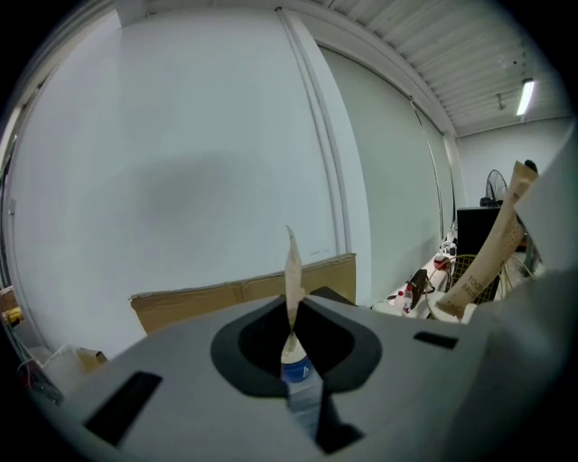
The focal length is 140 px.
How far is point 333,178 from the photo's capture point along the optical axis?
0.363 meters

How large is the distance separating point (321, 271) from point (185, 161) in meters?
0.422

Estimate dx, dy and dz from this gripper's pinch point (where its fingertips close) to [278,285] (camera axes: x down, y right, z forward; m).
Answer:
(0.074, -0.034, 0.191)

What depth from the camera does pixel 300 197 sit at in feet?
1.122

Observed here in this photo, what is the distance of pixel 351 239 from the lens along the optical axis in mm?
372

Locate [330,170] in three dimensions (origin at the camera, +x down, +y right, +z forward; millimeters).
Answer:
(-174, 117, 362)

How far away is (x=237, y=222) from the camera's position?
0.294m

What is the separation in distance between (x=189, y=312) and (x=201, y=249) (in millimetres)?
151

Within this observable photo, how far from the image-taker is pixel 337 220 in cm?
37.2

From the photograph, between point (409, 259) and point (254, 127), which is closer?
point (254, 127)

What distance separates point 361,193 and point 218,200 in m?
0.394

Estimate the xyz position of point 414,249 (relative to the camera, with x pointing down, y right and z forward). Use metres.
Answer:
(0.145, 0.950, 0.824)

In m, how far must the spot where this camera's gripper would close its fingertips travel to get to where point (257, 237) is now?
0.221

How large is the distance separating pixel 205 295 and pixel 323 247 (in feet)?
1.036

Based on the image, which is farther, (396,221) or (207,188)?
(396,221)

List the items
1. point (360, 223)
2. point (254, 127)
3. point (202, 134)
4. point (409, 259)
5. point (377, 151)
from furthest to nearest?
point (409, 259), point (377, 151), point (360, 223), point (254, 127), point (202, 134)

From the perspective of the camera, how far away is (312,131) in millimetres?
347

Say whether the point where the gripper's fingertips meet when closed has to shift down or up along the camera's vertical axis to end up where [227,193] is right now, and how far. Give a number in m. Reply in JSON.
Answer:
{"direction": "up", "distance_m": 0.137}

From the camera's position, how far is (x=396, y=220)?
730mm

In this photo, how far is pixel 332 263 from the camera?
0.346 m

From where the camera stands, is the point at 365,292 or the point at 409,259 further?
the point at 409,259

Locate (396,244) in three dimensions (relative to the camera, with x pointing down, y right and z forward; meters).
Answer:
(0.091, 0.672, 0.733)

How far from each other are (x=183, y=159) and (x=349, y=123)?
496 mm

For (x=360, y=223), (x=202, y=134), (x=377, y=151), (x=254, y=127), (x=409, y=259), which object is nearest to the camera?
(x=202, y=134)

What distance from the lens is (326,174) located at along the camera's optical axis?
0.364 metres

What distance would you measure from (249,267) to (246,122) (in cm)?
36.7

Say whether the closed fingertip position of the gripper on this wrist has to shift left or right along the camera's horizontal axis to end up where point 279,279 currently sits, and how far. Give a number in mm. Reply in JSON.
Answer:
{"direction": "left", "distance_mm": 32}
